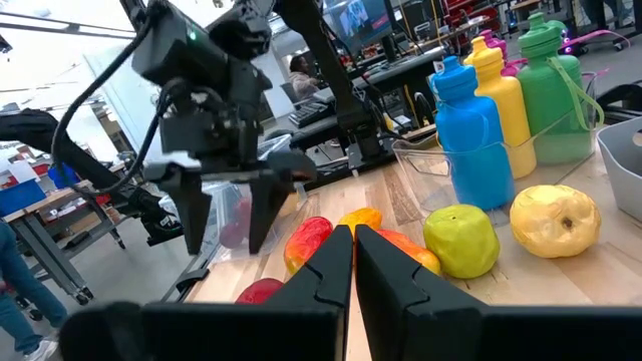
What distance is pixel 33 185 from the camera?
2773 mm

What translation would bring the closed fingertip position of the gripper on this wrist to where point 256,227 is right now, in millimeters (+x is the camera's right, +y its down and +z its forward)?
(-74, 25, 208)

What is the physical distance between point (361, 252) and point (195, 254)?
29.5 centimetres

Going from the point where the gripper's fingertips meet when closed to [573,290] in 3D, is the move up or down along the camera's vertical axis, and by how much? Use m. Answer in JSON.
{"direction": "down", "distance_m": 0.073}

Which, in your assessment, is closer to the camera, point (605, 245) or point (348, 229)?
point (348, 229)

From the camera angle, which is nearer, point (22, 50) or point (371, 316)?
point (371, 316)

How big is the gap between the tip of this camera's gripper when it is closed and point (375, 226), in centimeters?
35.2

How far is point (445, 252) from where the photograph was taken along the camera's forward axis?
0.312 m

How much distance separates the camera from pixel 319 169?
83.5cm

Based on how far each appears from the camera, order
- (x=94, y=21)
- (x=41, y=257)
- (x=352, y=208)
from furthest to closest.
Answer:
(x=94, y=21) > (x=41, y=257) > (x=352, y=208)

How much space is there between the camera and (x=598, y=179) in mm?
396

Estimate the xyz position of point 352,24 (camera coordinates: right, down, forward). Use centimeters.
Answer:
(11.9, -59.6, 121.6)

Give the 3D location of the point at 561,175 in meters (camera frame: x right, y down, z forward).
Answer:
(0.322, -0.009, 0.430)

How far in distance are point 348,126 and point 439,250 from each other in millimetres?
451

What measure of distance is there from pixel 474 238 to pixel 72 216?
13.594 ft

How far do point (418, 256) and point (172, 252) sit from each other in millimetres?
3302

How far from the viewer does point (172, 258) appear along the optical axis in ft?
9.794

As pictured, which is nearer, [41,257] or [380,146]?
[380,146]

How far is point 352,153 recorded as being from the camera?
0.812 meters

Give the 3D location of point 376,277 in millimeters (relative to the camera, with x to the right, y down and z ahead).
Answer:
(13, 22, 74)

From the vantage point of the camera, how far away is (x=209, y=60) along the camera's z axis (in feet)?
1.017

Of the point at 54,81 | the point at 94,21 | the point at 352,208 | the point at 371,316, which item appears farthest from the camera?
the point at 54,81

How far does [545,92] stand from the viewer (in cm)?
40.9

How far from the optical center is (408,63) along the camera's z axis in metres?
1.171

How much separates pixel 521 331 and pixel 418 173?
1.515 ft

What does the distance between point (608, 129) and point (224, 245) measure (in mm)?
538

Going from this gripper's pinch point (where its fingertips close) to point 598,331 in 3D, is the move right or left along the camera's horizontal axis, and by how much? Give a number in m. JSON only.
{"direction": "right", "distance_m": 0.019}
